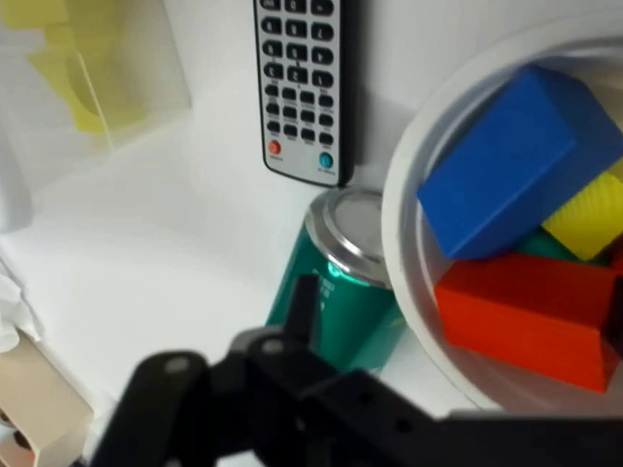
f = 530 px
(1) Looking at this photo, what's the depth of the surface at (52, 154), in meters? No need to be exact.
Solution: 0.25
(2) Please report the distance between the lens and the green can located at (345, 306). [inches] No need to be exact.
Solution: 9
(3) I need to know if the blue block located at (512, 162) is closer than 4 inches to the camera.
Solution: no
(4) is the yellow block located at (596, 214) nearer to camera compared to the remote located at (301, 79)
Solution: yes
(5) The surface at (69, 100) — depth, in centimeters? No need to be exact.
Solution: 26
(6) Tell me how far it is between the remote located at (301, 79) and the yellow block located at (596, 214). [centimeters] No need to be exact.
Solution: 13
